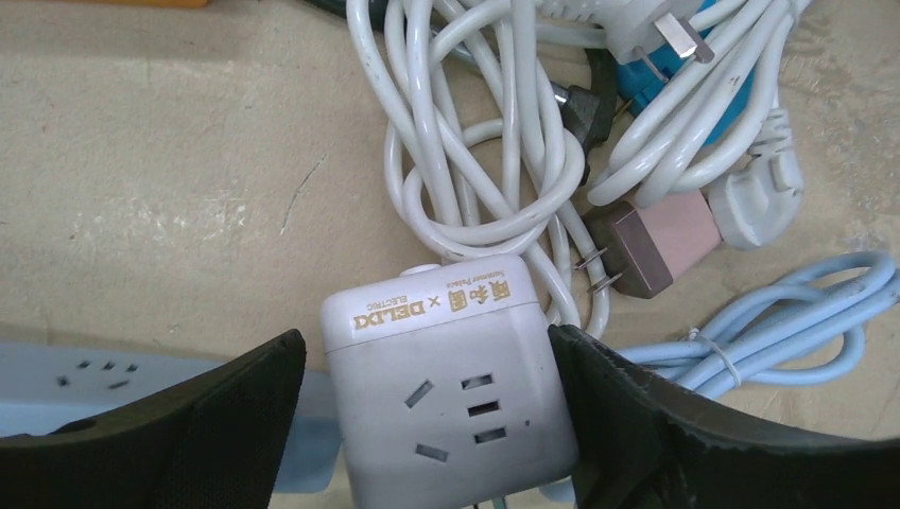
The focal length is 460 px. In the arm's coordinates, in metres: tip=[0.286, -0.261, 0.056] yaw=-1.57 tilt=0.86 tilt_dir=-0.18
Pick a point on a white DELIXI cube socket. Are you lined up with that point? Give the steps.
White DELIXI cube socket: pixel (457, 432)
Where the gripper would land if lowered straight down: (432, 333)
Gap right in the image ≈ -0.001 m
Gap up in the image ≈ -0.016 m
Image right, in the arm's axes = (cos(yaw), sin(yaw)) = (cos(-1.57), sin(-1.57)) = (0.001, -1.000)
Image up, in the arm's axes = (-sin(yaw), cos(yaw)) = (1.000, 0.001)
Move = gap right · image right + gap up · image up = -0.001 · (0.001, -1.000) + (-0.016) · (1.000, 0.001) = (-0.016, 0.001) m
New position = tip + move = (0.286, -0.261) + (-0.016, 0.001) = (0.270, -0.260) m
Length of the move = √((-0.016)² + 0.001²) = 0.016 m
Lined up (within 0.02 m)? 0.016 < 0.02, so yes
